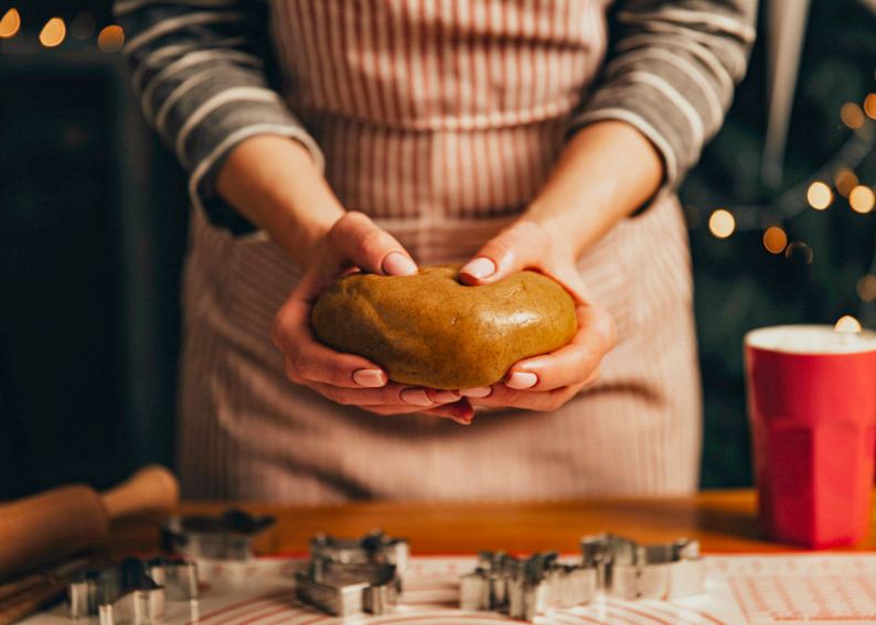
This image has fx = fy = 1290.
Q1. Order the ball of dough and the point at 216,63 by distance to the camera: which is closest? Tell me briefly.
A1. The ball of dough is nearer the lens.

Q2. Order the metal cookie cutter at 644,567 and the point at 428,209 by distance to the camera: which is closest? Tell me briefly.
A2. The metal cookie cutter at 644,567 is nearer the lens.

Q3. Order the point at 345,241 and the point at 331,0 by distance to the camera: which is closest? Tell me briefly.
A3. The point at 345,241 is nearer the lens.

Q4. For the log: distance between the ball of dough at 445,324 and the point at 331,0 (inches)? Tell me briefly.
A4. Just about 14.0 inches.

